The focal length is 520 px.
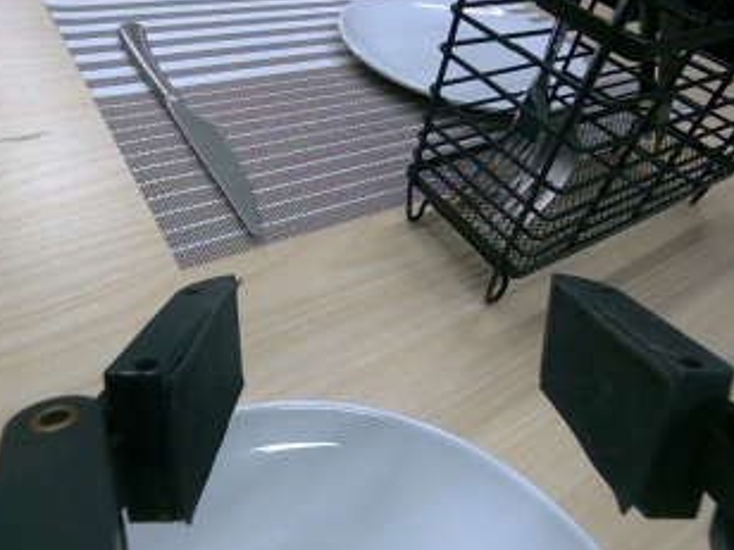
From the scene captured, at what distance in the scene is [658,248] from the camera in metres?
0.301

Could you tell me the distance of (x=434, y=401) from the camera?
0.206 meters

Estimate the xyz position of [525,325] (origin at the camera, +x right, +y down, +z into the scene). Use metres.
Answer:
(0.074, 0.023, 0.242)

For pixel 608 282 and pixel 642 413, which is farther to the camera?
pixel 608 282

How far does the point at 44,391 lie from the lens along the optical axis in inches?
7.03

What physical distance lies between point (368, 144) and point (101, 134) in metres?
0.153

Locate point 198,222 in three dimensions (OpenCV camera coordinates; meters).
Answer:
(-0.082, -0.025, 0.248)

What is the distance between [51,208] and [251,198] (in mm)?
93

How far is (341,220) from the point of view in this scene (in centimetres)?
26.7

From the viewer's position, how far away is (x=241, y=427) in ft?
0.527

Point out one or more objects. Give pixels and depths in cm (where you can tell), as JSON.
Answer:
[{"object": "knife", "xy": [196, 125], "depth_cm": 29.5}, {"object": "caddy", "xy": [616, 134]}]

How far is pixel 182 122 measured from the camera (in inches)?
11.54

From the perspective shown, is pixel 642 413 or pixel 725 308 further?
pixel 725 308

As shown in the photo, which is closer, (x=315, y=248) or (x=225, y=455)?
(x=225, y=455)

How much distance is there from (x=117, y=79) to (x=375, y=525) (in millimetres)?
302

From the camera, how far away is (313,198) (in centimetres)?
27.5

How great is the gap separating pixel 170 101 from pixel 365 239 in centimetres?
15.2

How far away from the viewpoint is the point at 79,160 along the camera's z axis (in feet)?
0.862
